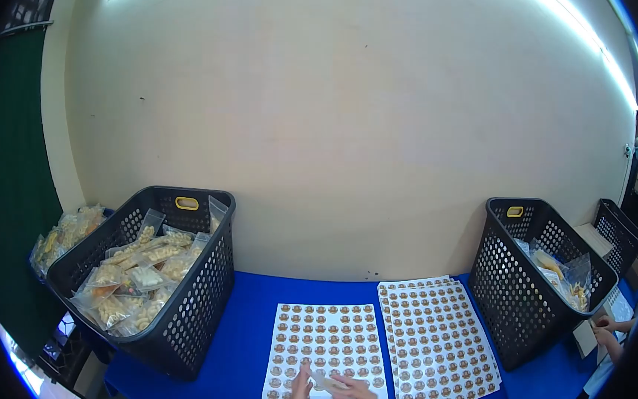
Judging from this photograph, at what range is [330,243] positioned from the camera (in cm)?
73.9

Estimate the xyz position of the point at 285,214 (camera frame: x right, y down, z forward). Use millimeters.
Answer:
(-104, 48, 711)

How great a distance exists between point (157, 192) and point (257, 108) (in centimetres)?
46.8

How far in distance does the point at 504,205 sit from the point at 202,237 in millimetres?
1008

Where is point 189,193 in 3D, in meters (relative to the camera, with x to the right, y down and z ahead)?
(-0.426, -0.014, 0.663)

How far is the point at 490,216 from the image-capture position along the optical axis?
0.562 meters

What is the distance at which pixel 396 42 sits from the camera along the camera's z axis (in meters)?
0.483

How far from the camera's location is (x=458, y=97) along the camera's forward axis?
1.996 ft

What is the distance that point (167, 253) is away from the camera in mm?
549

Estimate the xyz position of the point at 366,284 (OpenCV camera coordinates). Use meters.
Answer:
(0.173, 0.311, 0.777)

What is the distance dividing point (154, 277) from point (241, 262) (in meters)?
0.378

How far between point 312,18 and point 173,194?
2.258 feet

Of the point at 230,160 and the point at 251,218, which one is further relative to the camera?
the point at 251,218

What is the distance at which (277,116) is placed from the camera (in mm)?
586

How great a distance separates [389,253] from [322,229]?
257 mm

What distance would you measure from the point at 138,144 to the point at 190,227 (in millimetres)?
366

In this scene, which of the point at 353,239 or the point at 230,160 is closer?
the point at 230,160

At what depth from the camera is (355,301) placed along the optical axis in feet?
2.342

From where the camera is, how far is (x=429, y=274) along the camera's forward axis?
2.596 ft

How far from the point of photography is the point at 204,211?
0.685m
